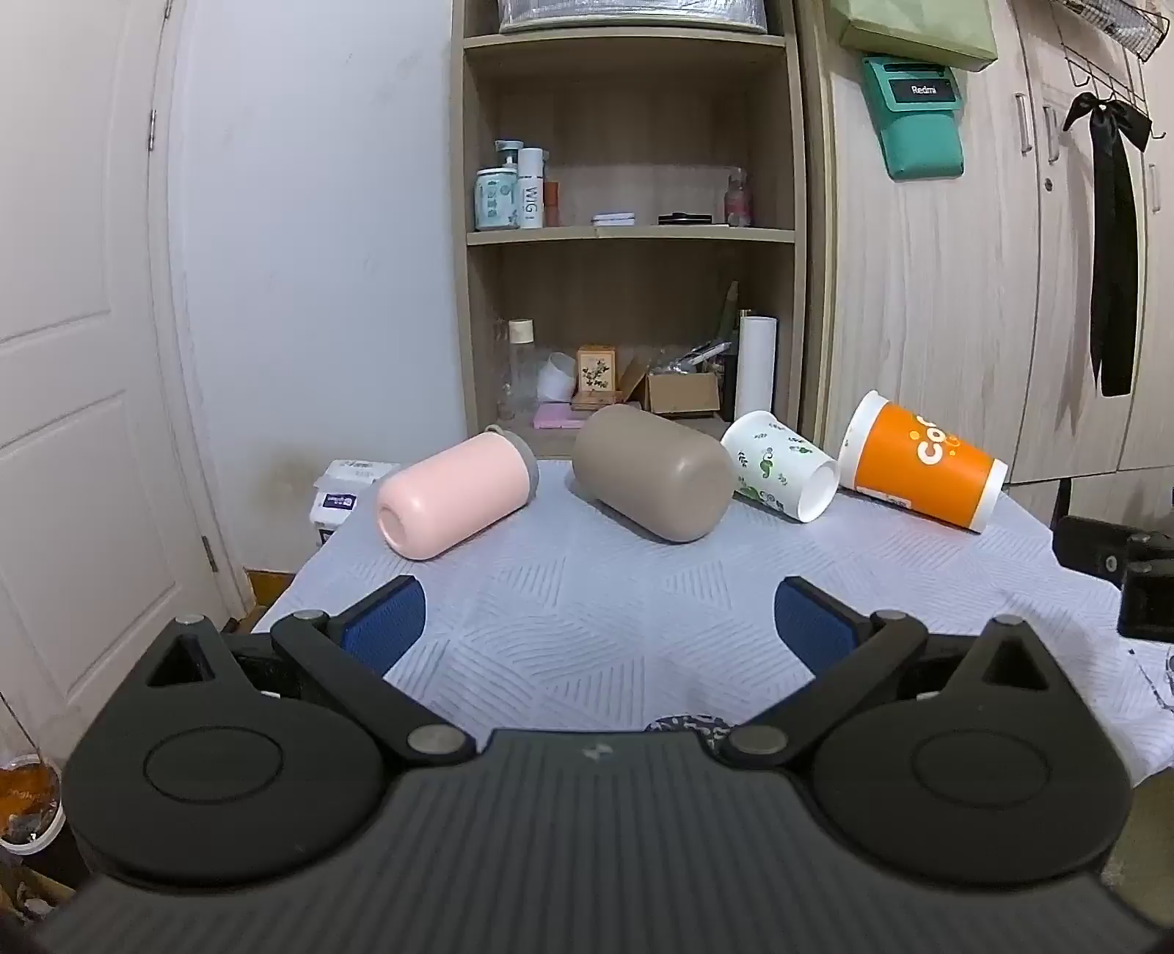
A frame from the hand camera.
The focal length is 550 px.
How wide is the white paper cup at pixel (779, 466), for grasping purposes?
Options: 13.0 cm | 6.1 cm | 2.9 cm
6.1 cm
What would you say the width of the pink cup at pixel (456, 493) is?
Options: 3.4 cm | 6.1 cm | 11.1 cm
6.1 cm
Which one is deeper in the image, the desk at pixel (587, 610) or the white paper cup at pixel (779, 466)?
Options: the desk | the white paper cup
the white paper cup
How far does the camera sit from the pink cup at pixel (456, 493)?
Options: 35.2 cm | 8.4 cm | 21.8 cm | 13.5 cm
35.2 cm
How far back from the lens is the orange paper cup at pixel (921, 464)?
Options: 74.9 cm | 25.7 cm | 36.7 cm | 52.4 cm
36.7 cm
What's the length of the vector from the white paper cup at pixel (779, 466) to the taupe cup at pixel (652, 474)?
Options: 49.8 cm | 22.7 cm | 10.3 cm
10.3 cm
